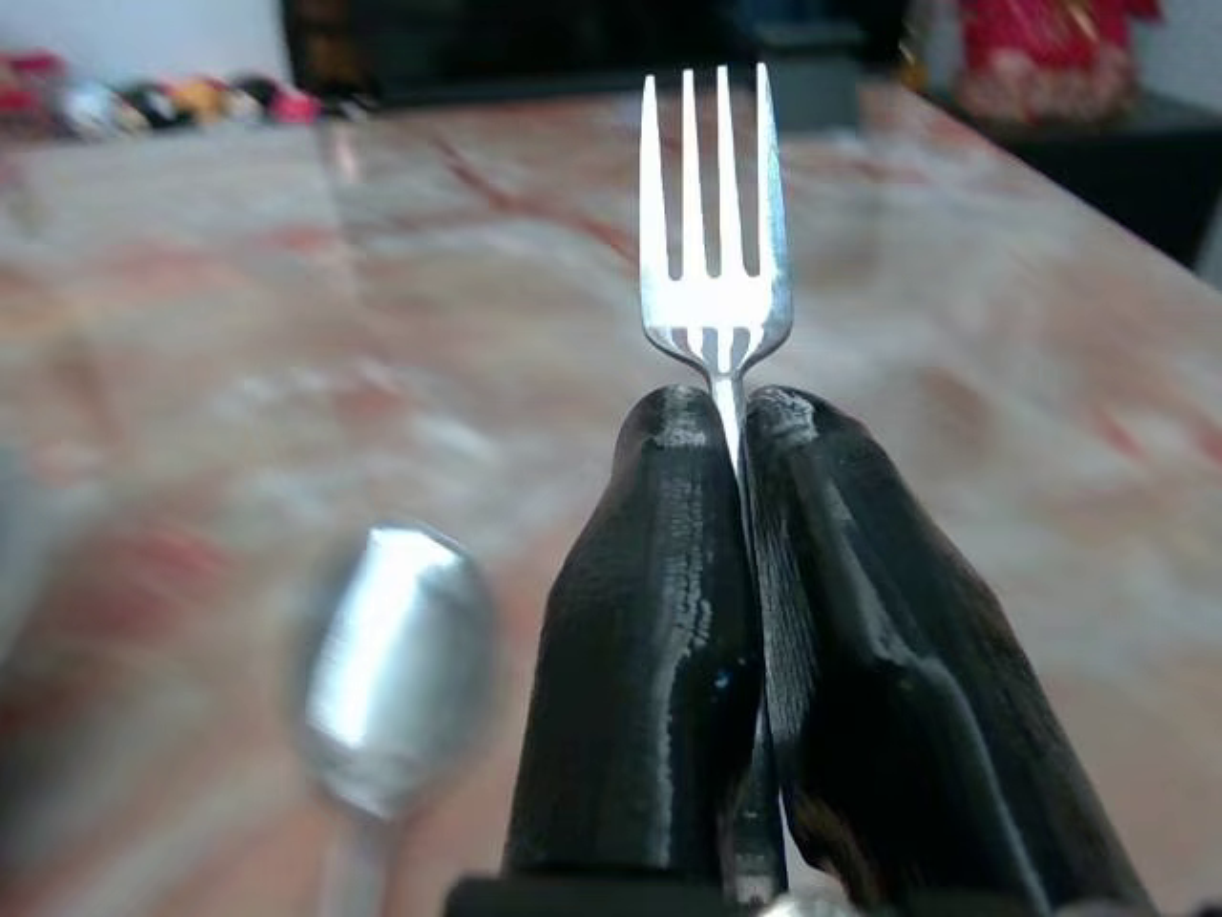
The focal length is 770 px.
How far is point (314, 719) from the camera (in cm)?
14.4
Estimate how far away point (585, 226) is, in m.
0.469
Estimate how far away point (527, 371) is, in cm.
32.1
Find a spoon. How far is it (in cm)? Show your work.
Location: (401, 658)
Edges: (300, 721), (484, 721)
Span in pixels = 484 - 300 = 184 px
True span ≈ 3.5 cm
Depth = focal length × true span / span in pixels = 770 × 3.5 / 184 = 14.6 cm
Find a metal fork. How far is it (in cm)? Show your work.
Location: (718, 323)
Edges: (642, 293), (788, 281)
Span in pixels = √((788 - 642)² + (293 - 281)²) = 146 px
True span ≈ 2.3 cm
Depth = focal length × true span / span in pixels = 770 × 2.3 / 146 = 12.1 cm
